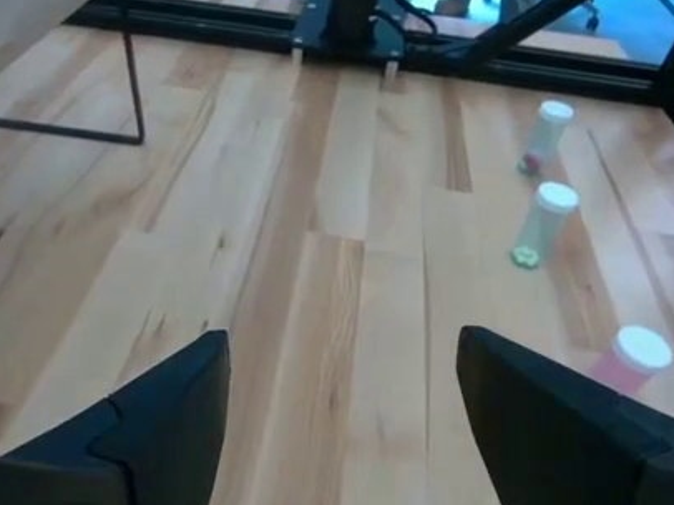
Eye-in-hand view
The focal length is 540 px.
The in-plane displacement between the gripper axis and the pink bottle located at (638, 356) amounts to 6 in right and 3 in down.
The Euclidean distance from the gripper fingertips to the small pale medicine bottle located at (556, 201) is 12 in.
In the pointing direction, the distance still to close between the jaws and the pink bottle located at (638, 356) is 6 in.
